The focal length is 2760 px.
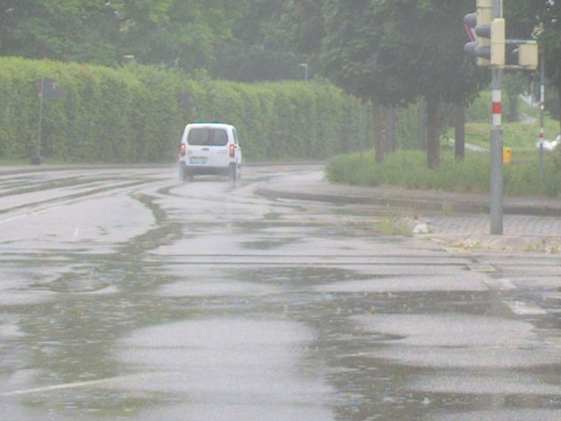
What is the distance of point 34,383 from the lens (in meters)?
15.3

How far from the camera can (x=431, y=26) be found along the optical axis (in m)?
54.4

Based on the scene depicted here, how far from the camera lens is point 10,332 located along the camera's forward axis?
18975 mm

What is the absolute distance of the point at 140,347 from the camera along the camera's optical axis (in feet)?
58.0

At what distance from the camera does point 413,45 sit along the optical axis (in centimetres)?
6340

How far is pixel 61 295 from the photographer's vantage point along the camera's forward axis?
2273 cm

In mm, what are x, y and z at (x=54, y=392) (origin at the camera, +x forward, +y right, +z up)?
(14978, -1224, -977)

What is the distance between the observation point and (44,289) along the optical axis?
23.8 m

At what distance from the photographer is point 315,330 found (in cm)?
1903

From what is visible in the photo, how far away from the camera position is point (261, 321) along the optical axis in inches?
788
